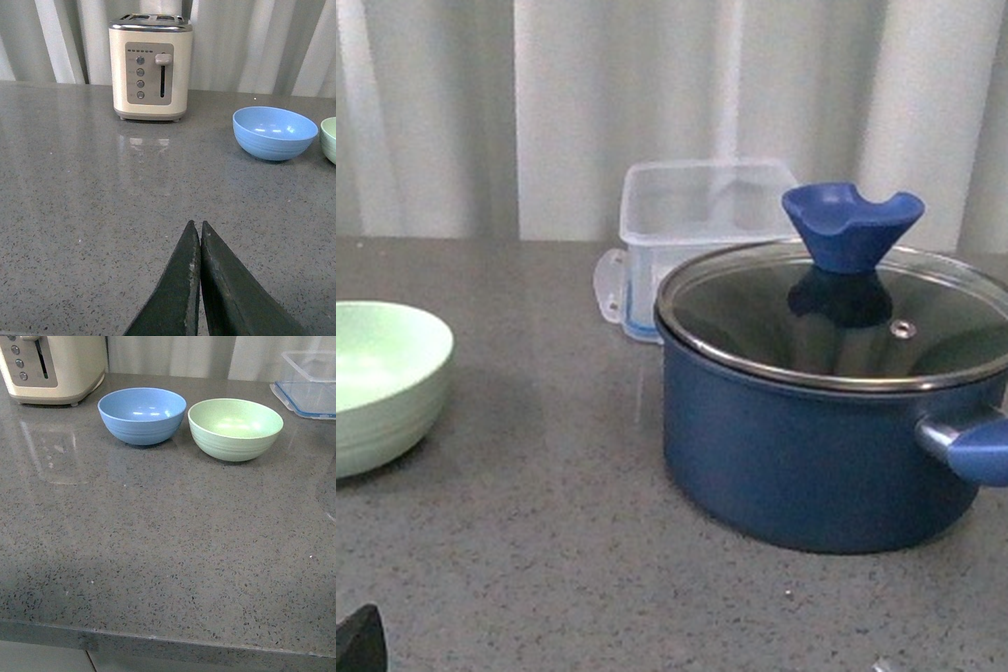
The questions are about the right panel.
> Where does the dark navy pot at pixel (842, 403) sit, left or right, with respect to the gripper?
Should be right.
> How much more forward travel do the fingers need to be level with the dark navy pot at pixel (842, 403)?
Looks like 8.3 inches.
